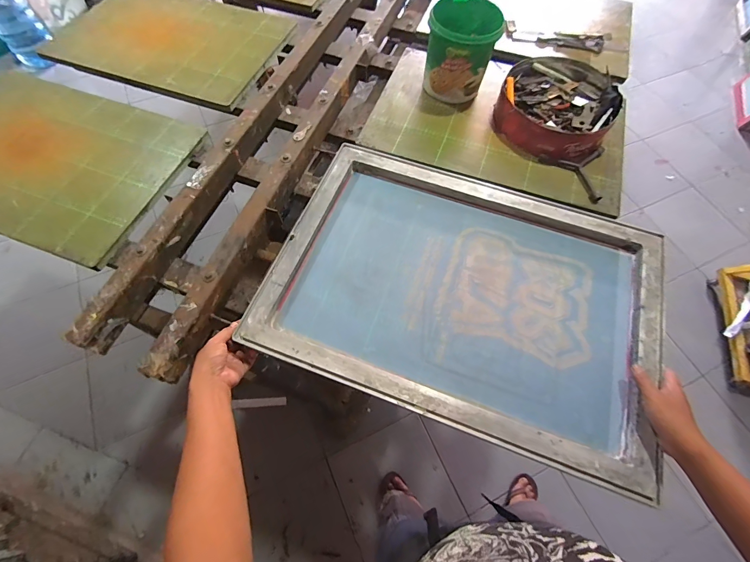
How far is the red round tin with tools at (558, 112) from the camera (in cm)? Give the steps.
Edge pixels: (493, 107), (623, 107)
True size ≈ 31.4 cm
Size in the image = 623 − 493 = 130 px
Focal length ≈ 340 px
Distance from the camera = focal length × true size / size in the image = 340 × 31.4 / 130 = 82.1 cm
